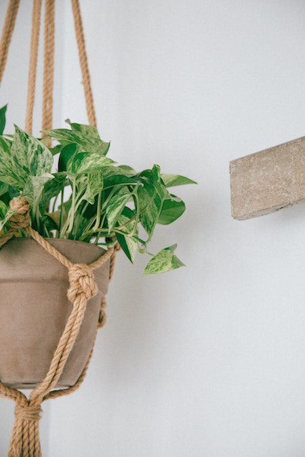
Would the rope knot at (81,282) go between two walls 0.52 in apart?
No

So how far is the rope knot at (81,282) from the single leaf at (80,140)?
6.2 in

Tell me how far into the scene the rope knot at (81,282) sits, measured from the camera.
31.3 in

